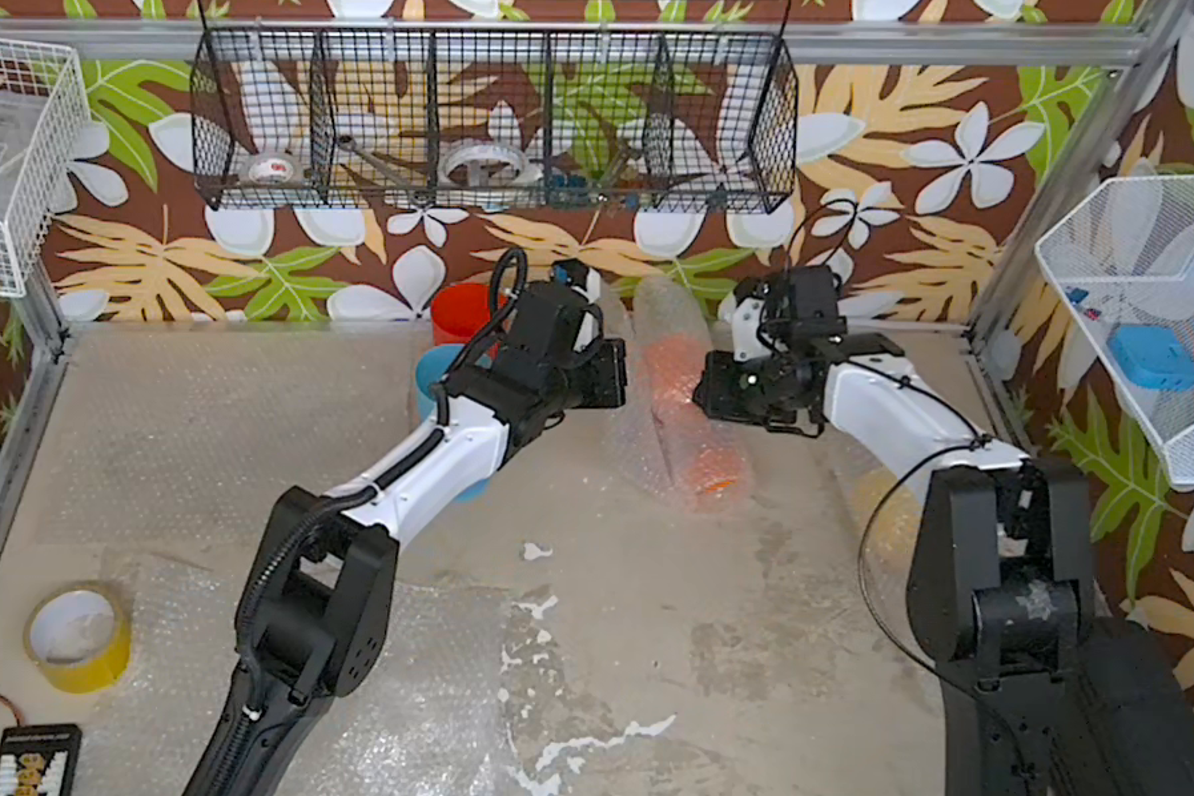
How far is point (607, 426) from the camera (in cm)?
99.6
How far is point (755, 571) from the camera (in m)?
1.016
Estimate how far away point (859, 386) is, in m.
0.749
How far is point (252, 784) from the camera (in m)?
0.664
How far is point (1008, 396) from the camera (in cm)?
122.8
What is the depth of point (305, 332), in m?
1.253
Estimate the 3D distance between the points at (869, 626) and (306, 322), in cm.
85.8
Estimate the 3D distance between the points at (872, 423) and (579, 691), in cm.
38.0
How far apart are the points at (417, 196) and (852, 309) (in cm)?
62.9
